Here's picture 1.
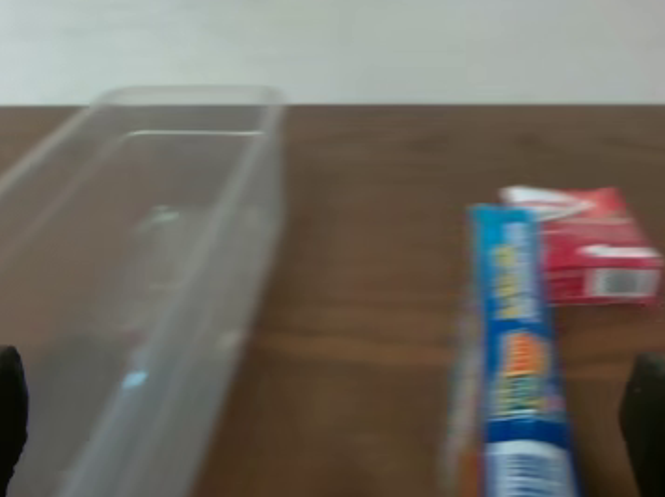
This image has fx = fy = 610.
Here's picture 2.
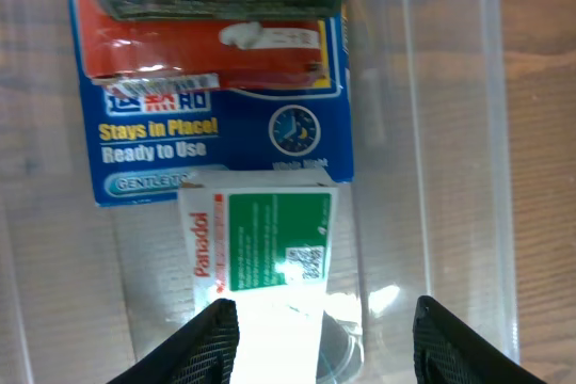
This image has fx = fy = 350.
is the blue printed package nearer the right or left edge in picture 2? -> left
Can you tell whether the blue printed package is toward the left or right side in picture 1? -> right
